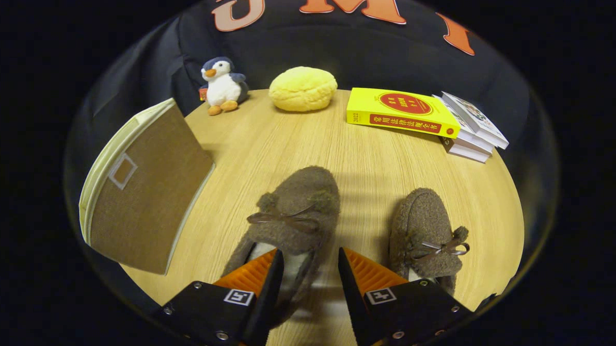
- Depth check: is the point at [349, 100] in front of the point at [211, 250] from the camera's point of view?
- no
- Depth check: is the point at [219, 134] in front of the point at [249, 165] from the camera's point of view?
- no
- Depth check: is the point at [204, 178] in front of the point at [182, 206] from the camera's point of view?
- no
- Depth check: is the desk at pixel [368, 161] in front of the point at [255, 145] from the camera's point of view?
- yes
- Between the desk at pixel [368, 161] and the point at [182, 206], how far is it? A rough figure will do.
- 326 millimetres
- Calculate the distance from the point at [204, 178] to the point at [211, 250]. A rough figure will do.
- 151 millimetres
